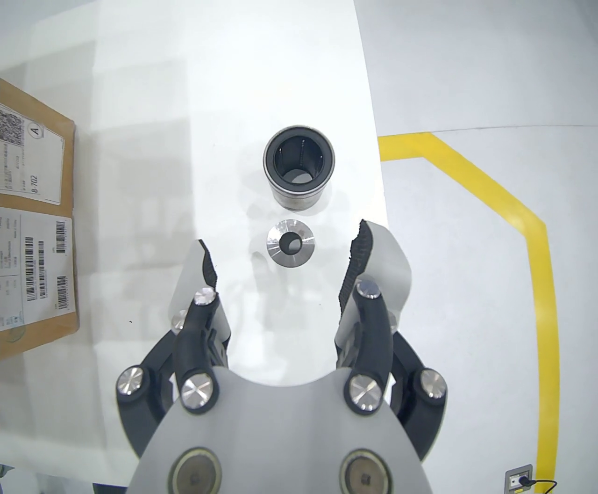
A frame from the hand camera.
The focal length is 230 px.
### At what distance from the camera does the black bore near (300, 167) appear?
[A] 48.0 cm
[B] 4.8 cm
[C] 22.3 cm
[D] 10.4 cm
[C]

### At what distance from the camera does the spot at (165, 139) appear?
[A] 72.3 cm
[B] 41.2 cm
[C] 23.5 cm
[C]

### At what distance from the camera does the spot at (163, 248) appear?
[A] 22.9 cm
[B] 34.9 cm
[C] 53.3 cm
[A]

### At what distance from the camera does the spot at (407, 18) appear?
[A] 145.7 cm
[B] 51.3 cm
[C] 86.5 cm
[C]

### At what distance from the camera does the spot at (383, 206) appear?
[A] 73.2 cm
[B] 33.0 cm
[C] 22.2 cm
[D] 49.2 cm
[C]

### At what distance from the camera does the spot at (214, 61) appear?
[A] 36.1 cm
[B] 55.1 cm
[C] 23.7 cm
[C]

